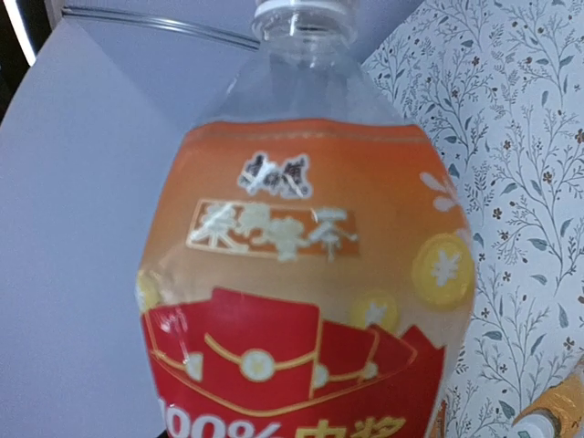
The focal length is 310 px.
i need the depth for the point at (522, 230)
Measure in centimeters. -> 34.1 cm.
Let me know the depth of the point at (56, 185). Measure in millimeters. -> 567 mm.
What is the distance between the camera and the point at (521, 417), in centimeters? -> 26.6 cm or so.
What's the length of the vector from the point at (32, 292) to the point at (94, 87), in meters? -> I'd say 0.519 m.
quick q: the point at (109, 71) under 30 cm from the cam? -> no
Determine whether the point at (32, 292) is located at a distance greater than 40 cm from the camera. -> yes
